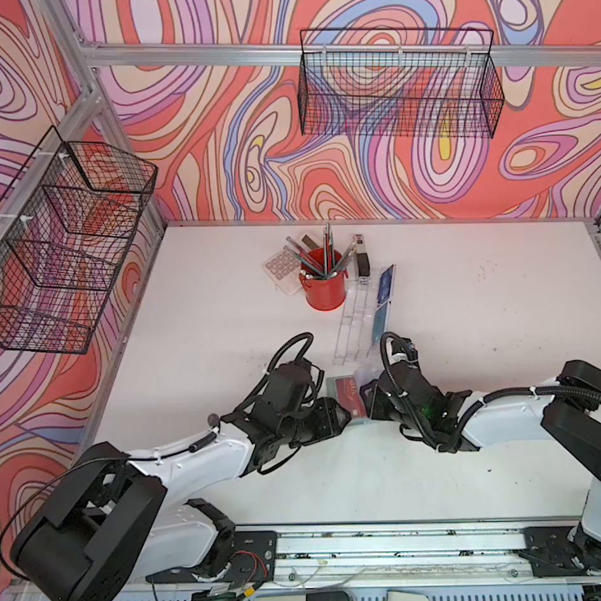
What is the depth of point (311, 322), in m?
1.021
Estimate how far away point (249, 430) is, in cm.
64.0
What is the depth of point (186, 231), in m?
1.254
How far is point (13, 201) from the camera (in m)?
0.736
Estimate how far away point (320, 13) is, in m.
0.894
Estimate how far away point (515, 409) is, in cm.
56.9
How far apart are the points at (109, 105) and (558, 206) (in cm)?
112.4
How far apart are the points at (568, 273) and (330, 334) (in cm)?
59.9
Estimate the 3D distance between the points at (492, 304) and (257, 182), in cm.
65.6
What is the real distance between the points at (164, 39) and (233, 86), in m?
0.152
